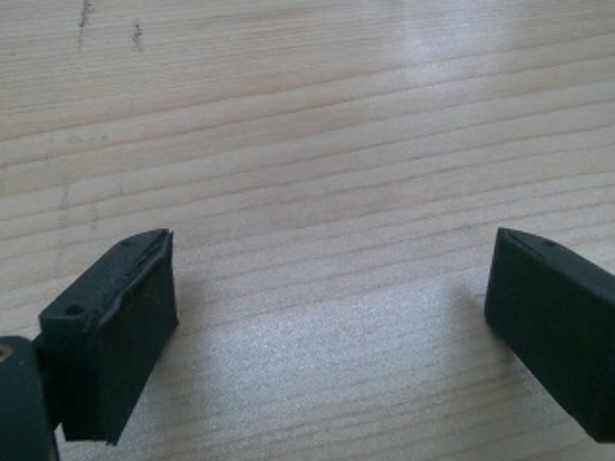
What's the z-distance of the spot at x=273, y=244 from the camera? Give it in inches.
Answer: 4.5 in.
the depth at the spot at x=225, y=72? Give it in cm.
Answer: 14.3 cm.
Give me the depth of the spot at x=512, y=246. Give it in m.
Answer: 0.085 m.
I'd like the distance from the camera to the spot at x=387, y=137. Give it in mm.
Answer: 132 mm.
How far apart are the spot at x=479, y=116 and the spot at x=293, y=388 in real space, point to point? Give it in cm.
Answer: 10.3 cm.
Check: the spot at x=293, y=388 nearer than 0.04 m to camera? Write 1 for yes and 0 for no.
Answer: 0
